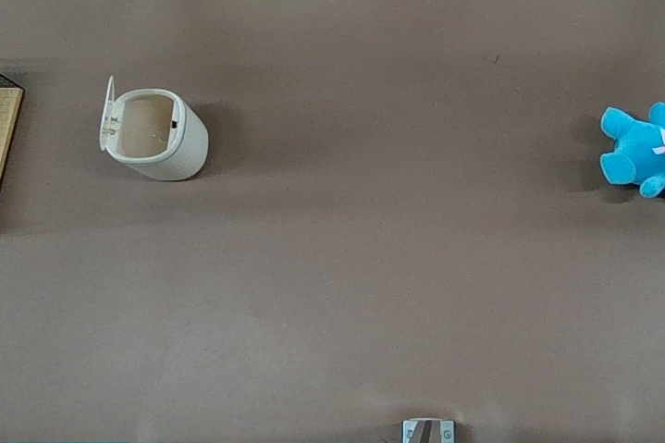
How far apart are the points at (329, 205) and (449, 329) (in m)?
0.301
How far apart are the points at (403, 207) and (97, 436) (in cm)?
61.0
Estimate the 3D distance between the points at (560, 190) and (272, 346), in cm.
56.4
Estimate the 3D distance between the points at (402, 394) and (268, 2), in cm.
79.2
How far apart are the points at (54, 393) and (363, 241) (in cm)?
55.4
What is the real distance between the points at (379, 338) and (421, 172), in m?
0.298
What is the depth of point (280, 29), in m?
1.230
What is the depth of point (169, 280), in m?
1.057
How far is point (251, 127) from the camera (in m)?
1.158
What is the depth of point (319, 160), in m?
1.131
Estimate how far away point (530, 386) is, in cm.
98.3
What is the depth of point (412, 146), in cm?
113.6
